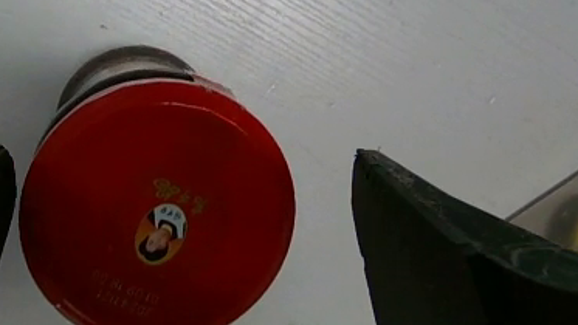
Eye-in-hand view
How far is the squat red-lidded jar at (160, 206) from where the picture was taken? 142 mm.
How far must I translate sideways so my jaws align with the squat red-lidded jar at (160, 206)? Left 4 mm.
